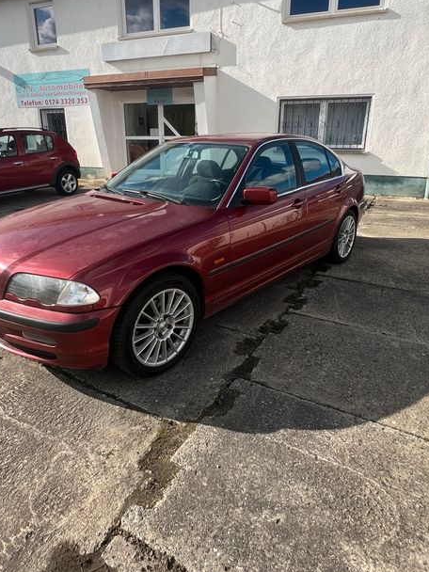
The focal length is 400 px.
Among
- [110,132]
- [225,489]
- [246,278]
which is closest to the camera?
[225,489]

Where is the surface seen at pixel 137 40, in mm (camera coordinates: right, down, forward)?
(-2008, -6433, 9907)

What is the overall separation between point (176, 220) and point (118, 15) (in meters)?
10.1

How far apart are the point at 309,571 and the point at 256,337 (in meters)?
1.82

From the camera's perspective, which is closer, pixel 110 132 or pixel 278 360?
pixel 278 360

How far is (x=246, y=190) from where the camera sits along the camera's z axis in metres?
3.05

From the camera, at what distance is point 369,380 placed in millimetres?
2865

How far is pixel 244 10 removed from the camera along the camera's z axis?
351 inches

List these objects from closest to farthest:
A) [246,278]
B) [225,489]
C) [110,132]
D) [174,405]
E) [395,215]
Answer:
[225,489] → [174,405] → [246,278] → [395,215] → [110,132]

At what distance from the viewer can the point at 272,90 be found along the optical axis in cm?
926

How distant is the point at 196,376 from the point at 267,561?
4.24ft

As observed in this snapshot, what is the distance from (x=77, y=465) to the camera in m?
2.18

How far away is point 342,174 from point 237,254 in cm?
234

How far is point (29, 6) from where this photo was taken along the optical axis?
11.0 metres

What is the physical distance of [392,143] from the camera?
8.81 metres

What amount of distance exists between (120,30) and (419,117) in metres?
7.86

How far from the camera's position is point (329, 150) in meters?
4.73

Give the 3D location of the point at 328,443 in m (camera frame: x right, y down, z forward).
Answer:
(0.63, 0.86, 2.33)

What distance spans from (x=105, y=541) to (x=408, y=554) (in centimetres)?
127

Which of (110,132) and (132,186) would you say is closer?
(132,186)

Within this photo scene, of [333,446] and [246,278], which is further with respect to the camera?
[246,278]

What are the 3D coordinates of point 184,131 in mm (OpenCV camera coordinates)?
(-841, -4404, 10967)

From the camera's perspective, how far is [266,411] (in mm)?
2562
